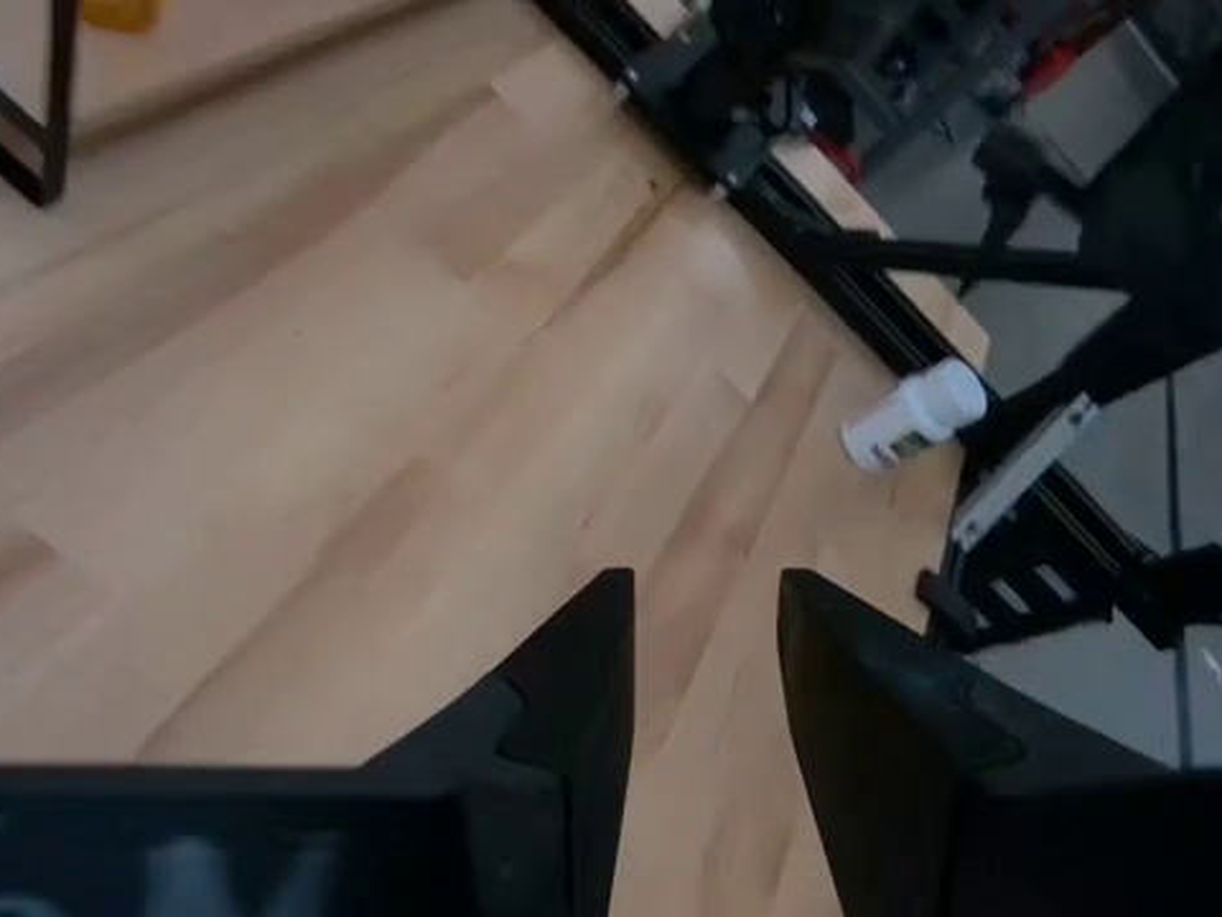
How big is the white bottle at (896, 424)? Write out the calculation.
Physical size ≈ 10.0 cm
Endpoints: (849, 449), (978, 382)
Size in the image = √((978 - 849)² + (449 - 382)²) = 145 px
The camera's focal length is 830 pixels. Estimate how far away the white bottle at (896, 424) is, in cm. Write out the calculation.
Depth = focal length · physical size / size in the image = 830 · 10.0 / 145 = 57.2 cm
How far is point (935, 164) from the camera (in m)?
3.345
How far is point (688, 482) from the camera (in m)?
0.504
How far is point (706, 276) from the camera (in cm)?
60.4
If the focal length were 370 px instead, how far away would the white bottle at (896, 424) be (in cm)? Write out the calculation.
Depth = focal length · physical size / size in the image = 370 · 10.0 / 145 = 25.5 cm
